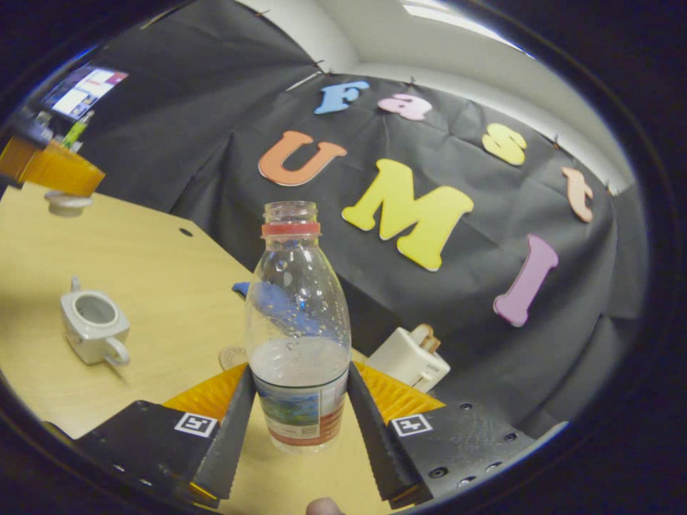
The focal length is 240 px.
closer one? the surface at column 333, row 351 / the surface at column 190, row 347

the surface at column 333, row 351

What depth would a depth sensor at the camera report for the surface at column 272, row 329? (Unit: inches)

3.8 in

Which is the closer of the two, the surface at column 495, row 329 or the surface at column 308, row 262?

the surface at column 308, row 262

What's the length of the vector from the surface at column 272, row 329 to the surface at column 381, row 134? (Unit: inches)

34.1 in

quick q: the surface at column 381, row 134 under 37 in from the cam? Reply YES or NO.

YES

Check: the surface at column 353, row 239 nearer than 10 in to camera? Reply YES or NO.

NO

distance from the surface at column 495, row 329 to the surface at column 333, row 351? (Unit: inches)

25.8 in

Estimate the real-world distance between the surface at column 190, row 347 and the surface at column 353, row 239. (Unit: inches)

20.7 in

